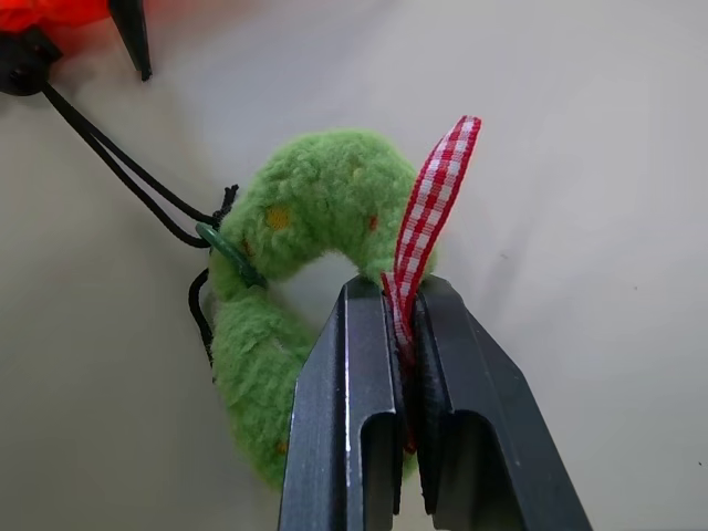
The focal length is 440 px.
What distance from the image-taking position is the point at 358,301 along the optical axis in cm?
7.8

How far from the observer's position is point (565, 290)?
0.388ft

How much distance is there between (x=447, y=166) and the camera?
0.073 meters

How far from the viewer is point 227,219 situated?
4.11 inches

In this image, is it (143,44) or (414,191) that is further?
(143,44)

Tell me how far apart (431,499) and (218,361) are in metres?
0.051

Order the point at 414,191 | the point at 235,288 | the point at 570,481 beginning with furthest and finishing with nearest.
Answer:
the point at 235,288 → the point at 414,191 → the point at 570,481

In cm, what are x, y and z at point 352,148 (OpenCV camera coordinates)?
(0.1, -2.5, 9.7)

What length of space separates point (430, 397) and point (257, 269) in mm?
55

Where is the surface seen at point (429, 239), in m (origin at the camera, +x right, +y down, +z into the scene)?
(0.014, -0.004, 0.074)

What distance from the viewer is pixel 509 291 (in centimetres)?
11.7

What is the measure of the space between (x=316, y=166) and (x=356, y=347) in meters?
0.047

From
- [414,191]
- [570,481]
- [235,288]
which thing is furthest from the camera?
[235,288]

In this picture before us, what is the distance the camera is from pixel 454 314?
2.88 inches

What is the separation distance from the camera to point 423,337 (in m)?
0.070

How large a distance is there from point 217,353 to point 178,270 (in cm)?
3.3

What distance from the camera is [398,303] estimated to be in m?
0.077

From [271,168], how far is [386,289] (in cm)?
4.2

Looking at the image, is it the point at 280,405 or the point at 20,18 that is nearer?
the point at 280,405

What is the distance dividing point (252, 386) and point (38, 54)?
121 mm

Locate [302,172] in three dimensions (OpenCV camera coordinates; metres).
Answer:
(-0.010, -0.021, 0.098)

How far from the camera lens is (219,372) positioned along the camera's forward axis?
9.2 cm

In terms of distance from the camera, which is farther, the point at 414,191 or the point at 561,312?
the point at 561,312
